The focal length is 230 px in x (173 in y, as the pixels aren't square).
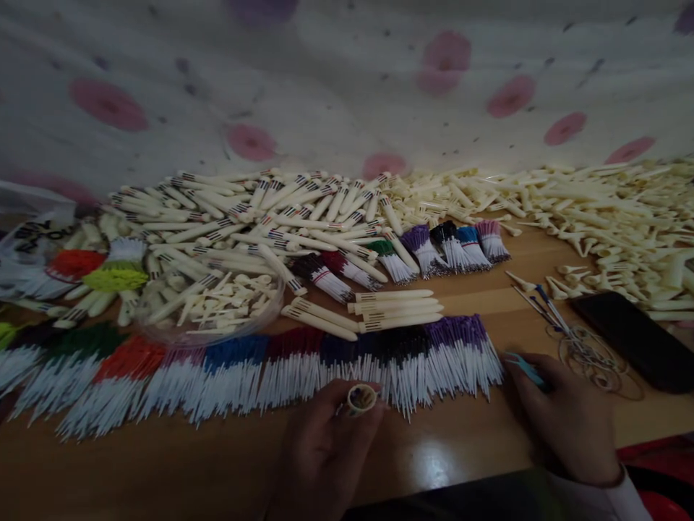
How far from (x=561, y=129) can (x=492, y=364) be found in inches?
24.06

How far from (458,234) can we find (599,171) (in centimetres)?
51.3

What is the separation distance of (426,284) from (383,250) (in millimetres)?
102

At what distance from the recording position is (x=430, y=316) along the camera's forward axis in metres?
0.308

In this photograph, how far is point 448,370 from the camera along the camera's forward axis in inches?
10.50

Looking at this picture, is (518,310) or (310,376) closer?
(310,376)

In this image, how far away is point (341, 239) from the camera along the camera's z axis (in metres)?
0.381

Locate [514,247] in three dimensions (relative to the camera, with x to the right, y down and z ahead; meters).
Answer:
(0.320, -0.032, 0.405)

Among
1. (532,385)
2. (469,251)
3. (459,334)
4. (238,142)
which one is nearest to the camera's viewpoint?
(532,385)

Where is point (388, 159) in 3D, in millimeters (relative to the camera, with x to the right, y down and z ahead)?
(87, -272, 460)

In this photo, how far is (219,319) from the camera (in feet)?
1.047

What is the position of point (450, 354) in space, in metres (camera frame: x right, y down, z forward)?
(0.133, 0.159, 0.278)

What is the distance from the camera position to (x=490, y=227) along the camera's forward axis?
38.5 cm

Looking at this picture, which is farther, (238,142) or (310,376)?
(238,142)

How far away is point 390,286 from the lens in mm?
363

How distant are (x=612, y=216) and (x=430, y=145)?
0.385 meters

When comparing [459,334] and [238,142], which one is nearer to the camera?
[459,334]

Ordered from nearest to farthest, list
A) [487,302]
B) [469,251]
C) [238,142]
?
[487,302]
[469,251]
[238,142]

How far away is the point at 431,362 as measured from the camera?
0.903ft

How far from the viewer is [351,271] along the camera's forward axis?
0.360m

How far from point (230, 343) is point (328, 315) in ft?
0.446

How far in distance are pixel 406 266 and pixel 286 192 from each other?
277mm

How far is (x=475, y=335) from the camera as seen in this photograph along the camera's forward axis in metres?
0.284
